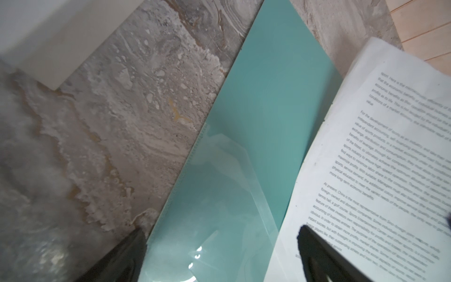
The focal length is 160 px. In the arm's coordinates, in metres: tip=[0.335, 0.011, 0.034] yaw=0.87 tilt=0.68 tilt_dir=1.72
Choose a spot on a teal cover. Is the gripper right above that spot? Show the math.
Teal cover: pixel (212, 239)
Going straight down, the gripper lands at: (203, 219)
Gap right in the image ≈ 0.007 m
Gap up in the image ≈ -0.016 m
Image right, in the arm's axes = (cos(yaw), sin(yaw)) = (cos(0.87), sin(0.87)) = (0.645, 0.764)
Image up, in the arm's axes = (-sin(yaw), cos(yaw)) = (-0.764, 0.645)
Move = gap right × image right + gap up × image up = 0.007 × (0.645, 0.764) + (-0.016) × (-0.764, 0.645) = (0.017, -0.005) m
Goal = tip + move = (0.335, 0.011) + (0.017, -0.005) = (0.352, 0.006) m
Distance to move = √(0.017² + (-0.005)²) = 0.018 m
Lined up (within 0.02 m)? 0.018 < 0.02, so yes
